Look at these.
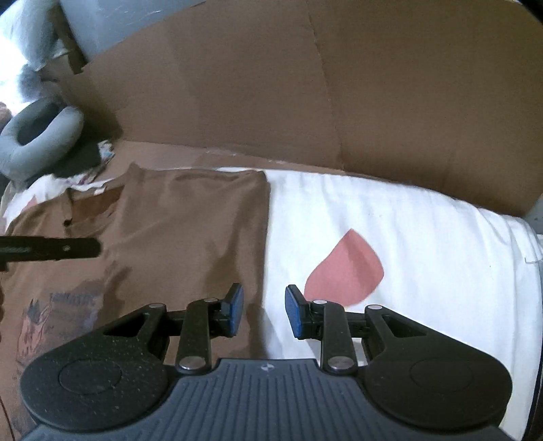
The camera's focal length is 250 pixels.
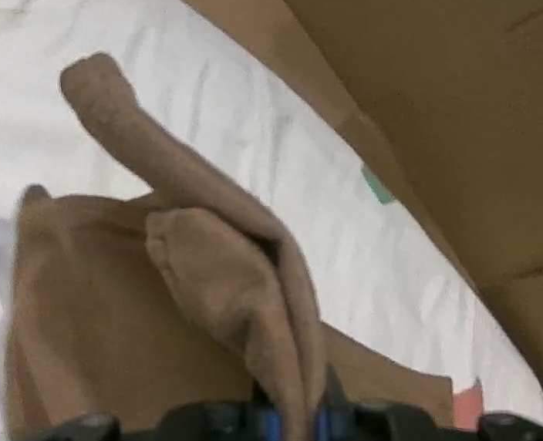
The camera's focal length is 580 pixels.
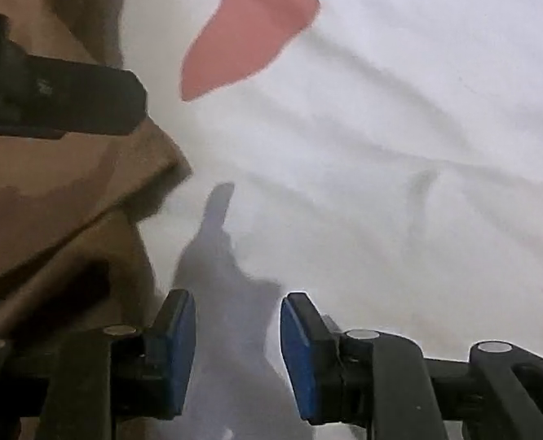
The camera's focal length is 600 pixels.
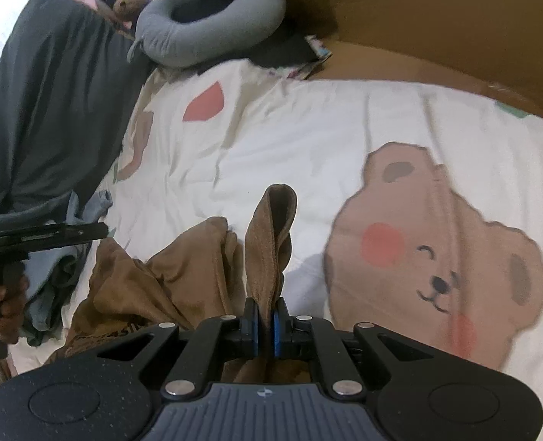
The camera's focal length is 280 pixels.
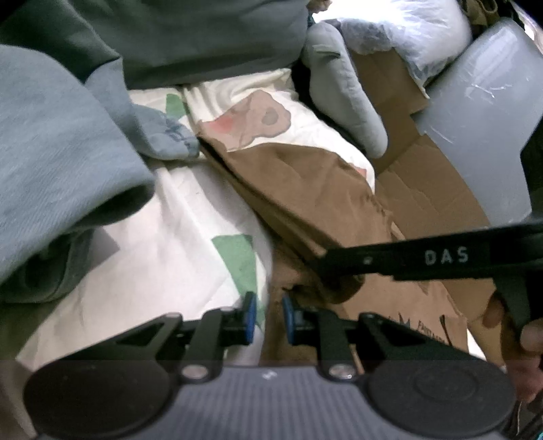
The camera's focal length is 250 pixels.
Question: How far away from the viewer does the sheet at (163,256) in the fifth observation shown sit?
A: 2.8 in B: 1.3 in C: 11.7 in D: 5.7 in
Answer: D: 5.7 in

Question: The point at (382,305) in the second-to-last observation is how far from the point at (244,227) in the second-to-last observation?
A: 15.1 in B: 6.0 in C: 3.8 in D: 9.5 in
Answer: B: 6.0 in

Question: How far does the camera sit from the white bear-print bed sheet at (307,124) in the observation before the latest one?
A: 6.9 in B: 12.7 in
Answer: B: 12.7 in

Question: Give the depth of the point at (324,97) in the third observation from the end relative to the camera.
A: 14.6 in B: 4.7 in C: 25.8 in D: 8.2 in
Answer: D: 8.2 in

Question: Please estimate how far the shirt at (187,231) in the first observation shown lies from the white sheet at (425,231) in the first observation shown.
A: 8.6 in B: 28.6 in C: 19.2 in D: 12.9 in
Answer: A: 8.6 in

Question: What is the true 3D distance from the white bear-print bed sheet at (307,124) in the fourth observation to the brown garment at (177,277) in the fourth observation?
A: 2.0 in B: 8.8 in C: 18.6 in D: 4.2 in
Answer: B: 8.8 in

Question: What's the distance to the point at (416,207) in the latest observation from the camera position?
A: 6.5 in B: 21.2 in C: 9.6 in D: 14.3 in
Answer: B: 21.2 in

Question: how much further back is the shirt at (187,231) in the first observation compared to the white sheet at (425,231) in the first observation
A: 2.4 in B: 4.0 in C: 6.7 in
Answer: A: 2.4 in

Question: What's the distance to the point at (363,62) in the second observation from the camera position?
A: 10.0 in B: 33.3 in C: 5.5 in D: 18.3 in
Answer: D: 18.3 in

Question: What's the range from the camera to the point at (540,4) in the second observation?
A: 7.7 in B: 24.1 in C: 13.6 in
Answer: C: 13.6 in

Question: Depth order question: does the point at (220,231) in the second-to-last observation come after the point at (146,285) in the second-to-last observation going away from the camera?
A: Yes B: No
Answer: A: Yes

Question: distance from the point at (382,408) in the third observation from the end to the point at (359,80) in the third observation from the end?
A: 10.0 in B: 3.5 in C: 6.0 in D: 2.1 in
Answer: C: 6.0 in

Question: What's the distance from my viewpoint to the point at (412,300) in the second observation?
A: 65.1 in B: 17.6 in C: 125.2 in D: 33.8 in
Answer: B: 17.6 in

